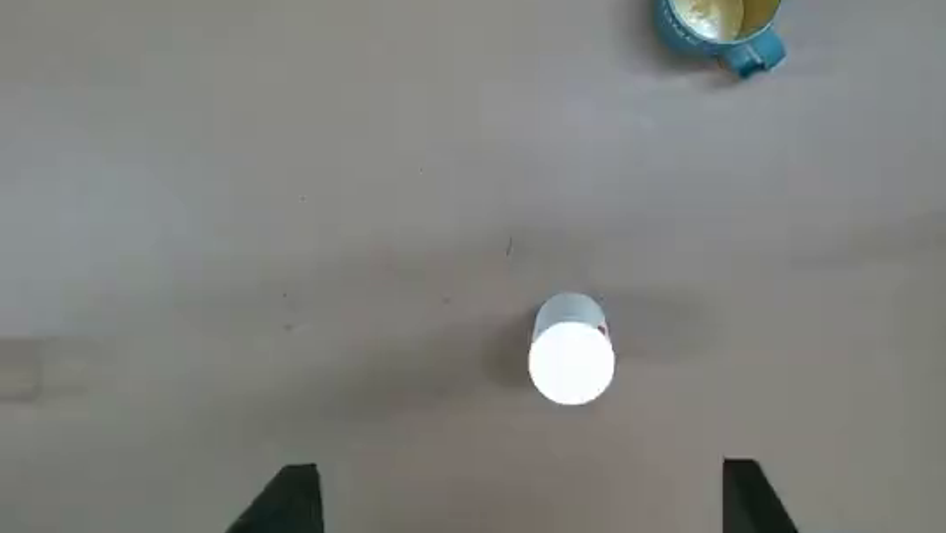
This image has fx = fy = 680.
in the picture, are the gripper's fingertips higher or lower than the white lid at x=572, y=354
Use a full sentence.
In the picture, the gripper's fingertips appear lower than the white lid at x=572, y=354.
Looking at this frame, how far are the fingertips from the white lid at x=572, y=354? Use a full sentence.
The gap from the gripper tips to the white lid at x=572, y=354 is around 11 inches.
